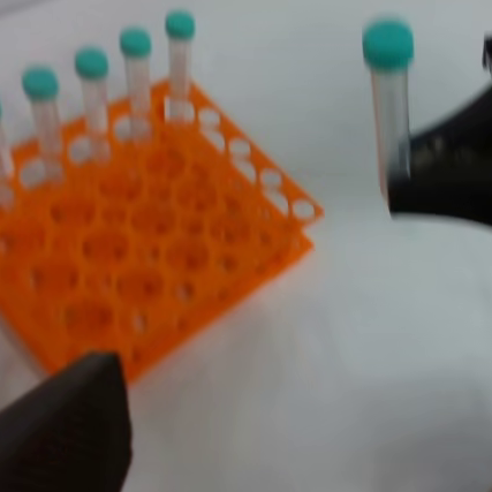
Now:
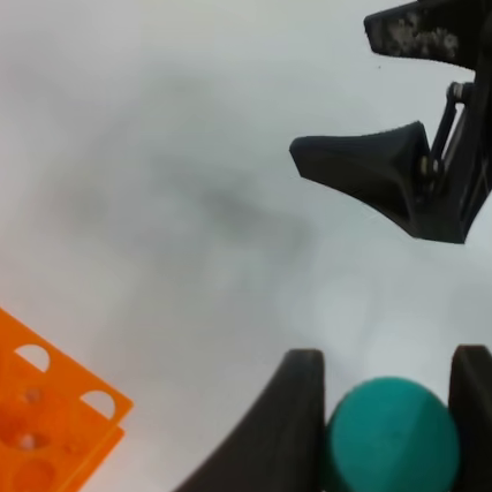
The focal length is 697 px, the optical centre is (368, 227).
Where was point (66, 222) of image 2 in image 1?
[287, 145]
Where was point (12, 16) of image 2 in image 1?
[267, 30]
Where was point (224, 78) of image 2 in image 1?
hidden
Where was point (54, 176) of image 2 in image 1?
[283, 120]
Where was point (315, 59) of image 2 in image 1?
[458, 69]
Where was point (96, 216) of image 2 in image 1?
[304, 144]
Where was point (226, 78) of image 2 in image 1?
hidden
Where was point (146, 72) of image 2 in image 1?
[344, 67]
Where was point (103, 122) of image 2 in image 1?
[314, 93]
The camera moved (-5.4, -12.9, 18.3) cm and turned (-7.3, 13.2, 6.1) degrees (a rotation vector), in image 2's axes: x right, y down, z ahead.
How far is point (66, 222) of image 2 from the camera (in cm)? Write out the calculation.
Same point in image 1: (287, 145)
Lens distortion: small
Corrected for the turn = (287, 145) rotated by (7.3, -13.2, -6.1) degrees = (98, 64)
Parallax in y = 64 - 222 = -158 px
Pixels from centre = 64 - 227 = -163 px
Depth = (focal length · move down - pixels from centre · move ahead) / parallax = (697 · (-12.9) - (-163) · 18.3) / (-158) = (-8991.3 - (-2982.9)) / (-158) = -6008.4 / (-158) = 38.0 cm
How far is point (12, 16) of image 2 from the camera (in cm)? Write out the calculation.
Same point in image 1: (267, 30)
Lens distortion: small
Corrected for the turn = (267, 30) rotated by (7.3, -13.2, -6.1) degrees = (56, -65)
Parallax in y = -65 - 16 = -81 px
Pixels from centre = -65 - 227 = -292 px
Depth = (focal length · move down - pixels from centre · move ahead) / parallax = (697 · (-12.9) - (-292) · 18.3) / (-81) = (-8991.3 - (-5343.6)) / (-81) = -3647.7 / (-81) = 45.0 cm
